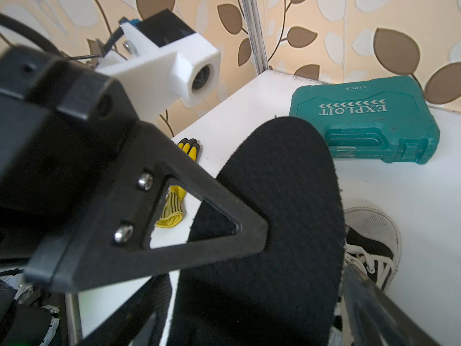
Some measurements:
Seen from my wrist camera, is the green tool case located at <372, 118> above or below my line, and how far in centimetres?
Answer: 0.9 cm up
Determine the axial distance between the fingertips and the green tool case located at <372, 118>. (in centimetres)
Answer: About 29.6 cm
Lateral shift needed to align the end effector with the green tool case located at <372, 118> in centimetres?
Answer: 21.8 cm to the right
